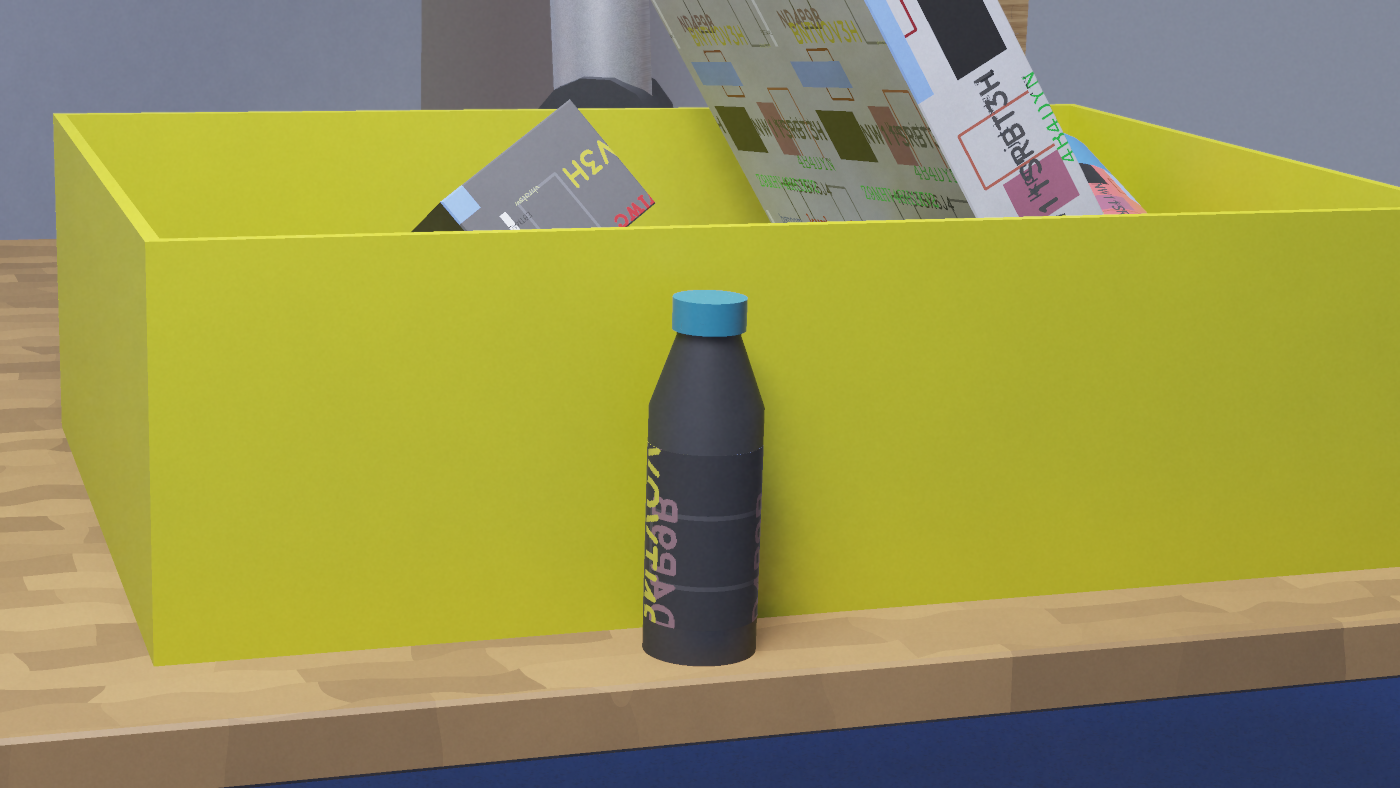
Query: Given 170 centimetres, is the bottle @ (704, 489) nearer the camera than that?
Result: Yes.
Query: The point at (1149, 472) to the bottle @ (704, 489), how far? Roughly is fine.
Result: About 24 centimetres, straight-line.
Query: What's the distance between the point at (979, 517) and the point at (1049, 342)? Roughly is fine.
Result: Looks like 8 centimetres.
Query: Is the separation between the point at (979, 517) and the camera under 200 centimetres?
Result: Yes.
Query: Could you estimate how much farther the point at (1149, 472) is from the camera than the point at (162, 418)? Roughly is fine.
Result: 15 centimetres farther.
Query: Estimate the camera's range to the point at (859, 568). Roughly is fine.
Result: Around 108 centimetres.
Query: Give me the range from the camera to the point at (1049, 342). Roughly is fine.
Result: Approximately 108 centimetres.
Query: Camera-to-point at (604, 477) range? Roughly is fine.
Result: Approximately 103 centimetres.
